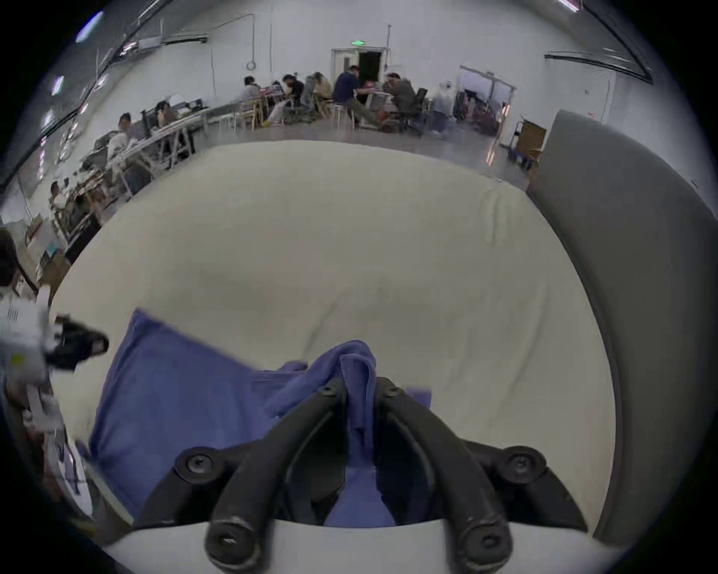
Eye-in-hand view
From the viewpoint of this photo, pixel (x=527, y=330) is 31.7 centimeters away.
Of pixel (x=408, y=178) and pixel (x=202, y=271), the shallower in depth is pixel (x=202, y=271).
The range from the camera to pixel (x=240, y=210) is 48.4 centimeters.
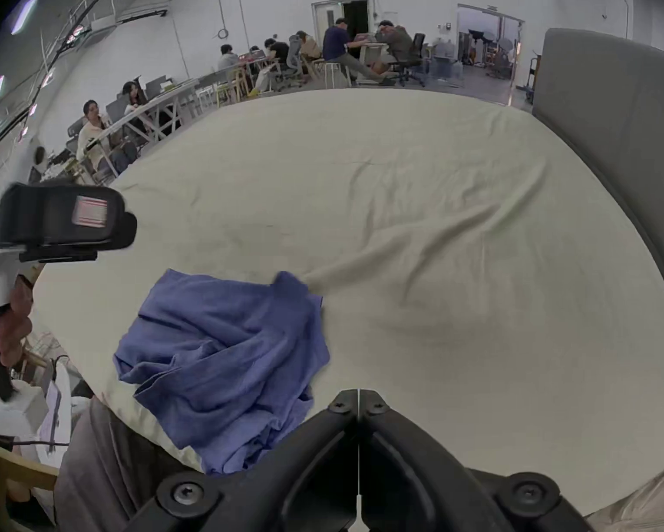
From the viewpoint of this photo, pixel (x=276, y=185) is 46.5 centimeters away.
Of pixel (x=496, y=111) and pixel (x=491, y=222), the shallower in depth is pixel (x=491, y=222).
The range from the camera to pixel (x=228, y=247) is 37.0 centimeters.
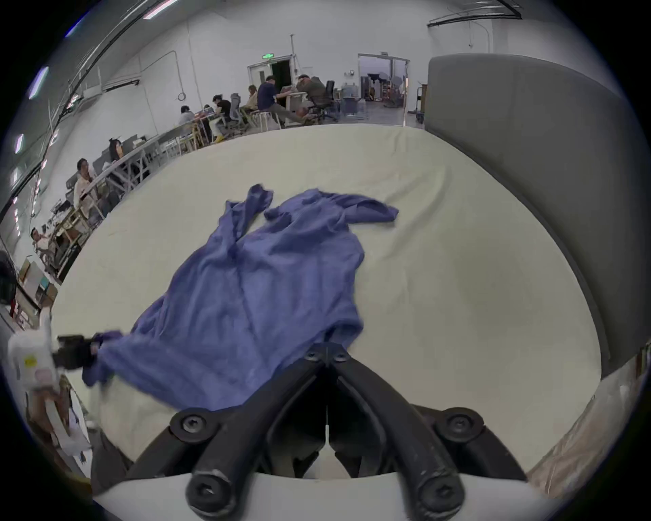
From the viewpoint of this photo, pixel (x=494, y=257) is 25.0 centimeters away.
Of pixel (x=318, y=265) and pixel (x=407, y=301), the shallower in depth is pixel (x=407, y=301).
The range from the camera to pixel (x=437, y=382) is 15.5 centimeters.
